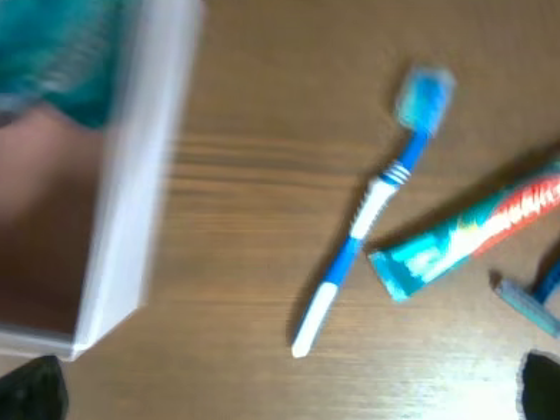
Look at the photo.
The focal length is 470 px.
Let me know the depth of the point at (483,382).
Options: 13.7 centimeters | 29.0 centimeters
29.0 centimeters

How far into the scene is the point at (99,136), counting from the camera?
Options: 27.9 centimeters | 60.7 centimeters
27.9 centimeters

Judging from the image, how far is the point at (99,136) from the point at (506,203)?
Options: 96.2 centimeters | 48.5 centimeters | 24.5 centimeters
24.5 centimeters

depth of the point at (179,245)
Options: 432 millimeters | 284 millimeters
284 millimeters

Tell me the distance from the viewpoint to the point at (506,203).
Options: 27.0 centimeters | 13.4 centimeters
27.0 centimeters

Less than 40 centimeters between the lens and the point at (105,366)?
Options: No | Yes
Yes

